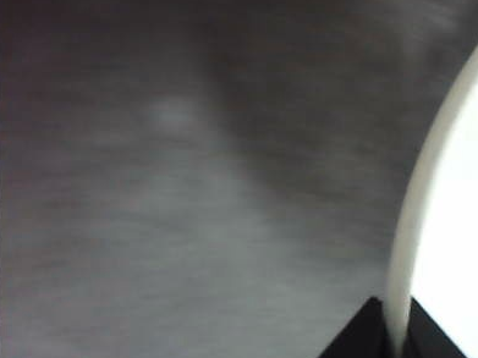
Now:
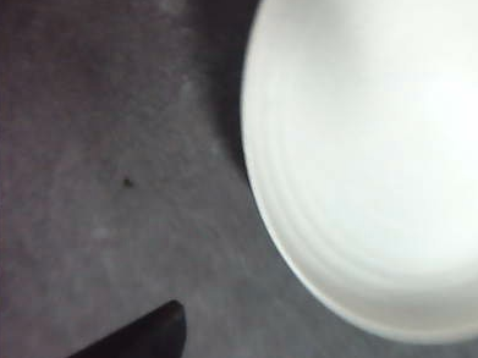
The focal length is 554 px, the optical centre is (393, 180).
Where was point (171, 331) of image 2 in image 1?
on the gripper
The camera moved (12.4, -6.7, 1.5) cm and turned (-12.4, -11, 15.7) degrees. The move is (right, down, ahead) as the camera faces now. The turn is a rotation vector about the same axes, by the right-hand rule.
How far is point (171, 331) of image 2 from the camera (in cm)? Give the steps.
Same point in image 1: it moves with the camera, so can't triangulate
Depth by eye: about 11.6 cm
